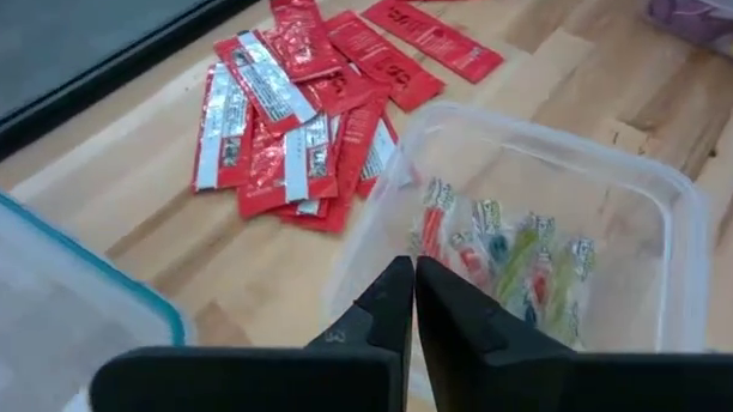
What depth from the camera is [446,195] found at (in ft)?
0.995

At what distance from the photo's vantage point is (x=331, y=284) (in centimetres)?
26.4

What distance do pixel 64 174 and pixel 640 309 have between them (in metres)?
0.456

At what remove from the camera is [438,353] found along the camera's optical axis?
7.7 cm

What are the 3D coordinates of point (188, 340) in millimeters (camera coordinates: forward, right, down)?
(178, -82, 62)

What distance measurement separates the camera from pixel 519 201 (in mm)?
300

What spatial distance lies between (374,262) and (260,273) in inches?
3.22

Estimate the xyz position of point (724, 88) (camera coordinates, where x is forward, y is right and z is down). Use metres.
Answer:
(0.358, 0.335, -0.110)

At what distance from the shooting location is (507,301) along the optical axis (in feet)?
0.836

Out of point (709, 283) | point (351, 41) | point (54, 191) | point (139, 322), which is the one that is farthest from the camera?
point (351, 41)

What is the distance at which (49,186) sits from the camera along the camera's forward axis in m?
0.322

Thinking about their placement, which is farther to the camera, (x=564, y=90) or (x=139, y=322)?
(x=564, y=90)

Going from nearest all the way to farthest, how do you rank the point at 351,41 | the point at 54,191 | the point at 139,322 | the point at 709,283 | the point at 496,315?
1. the point at 496,315
2. the point at 139,322
3. the point at 709,283
4. the point at 54,191
5. the point at 351,41

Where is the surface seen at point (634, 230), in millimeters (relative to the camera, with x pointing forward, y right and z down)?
(285, 200, 18)

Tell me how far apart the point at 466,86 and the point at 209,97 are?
242 mm

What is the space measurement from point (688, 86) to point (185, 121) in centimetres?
46.9

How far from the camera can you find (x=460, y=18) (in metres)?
0.417

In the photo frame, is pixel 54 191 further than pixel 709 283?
Yes

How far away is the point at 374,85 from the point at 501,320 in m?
0.322

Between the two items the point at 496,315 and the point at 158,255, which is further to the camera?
the point at 158,255

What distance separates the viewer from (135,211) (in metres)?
0.307

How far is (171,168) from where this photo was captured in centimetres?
32.7

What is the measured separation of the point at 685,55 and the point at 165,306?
50.0 cm
